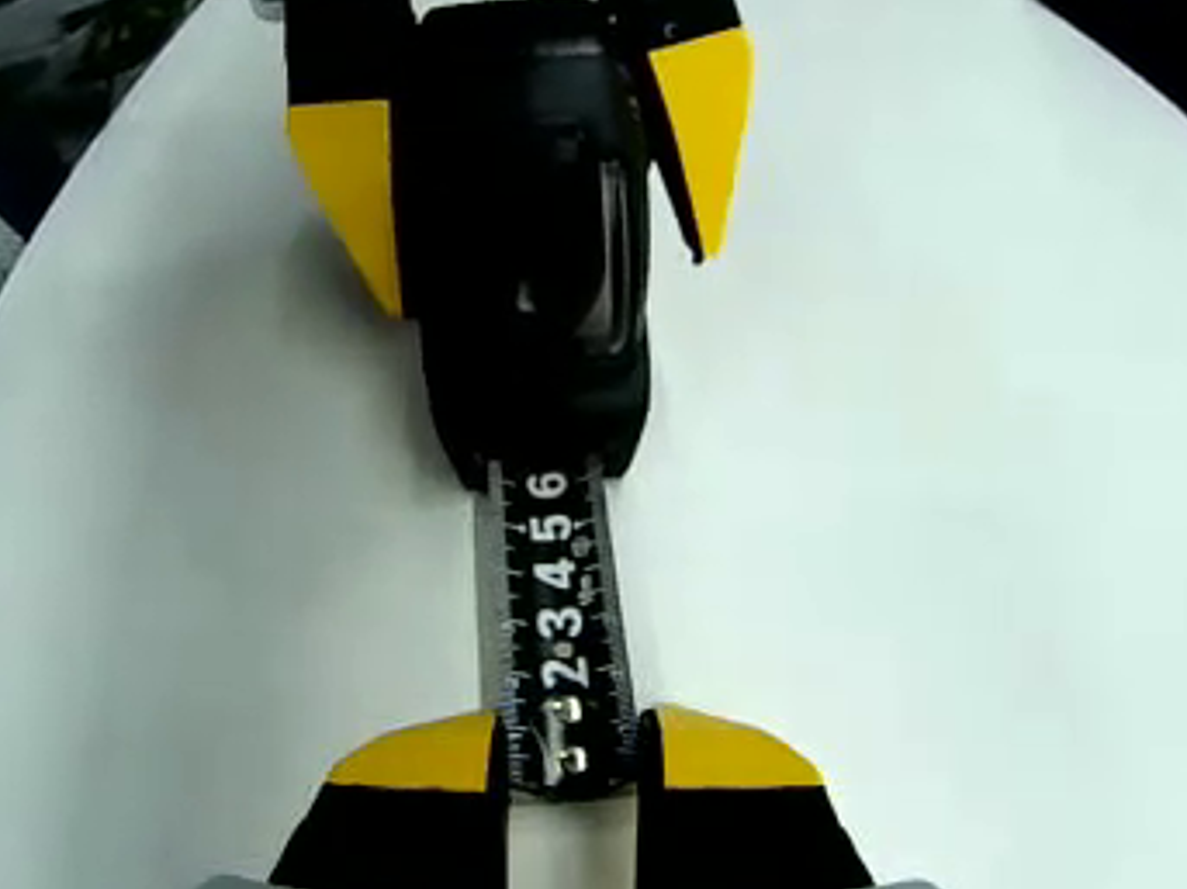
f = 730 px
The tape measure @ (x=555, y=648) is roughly 0.025 meters across.
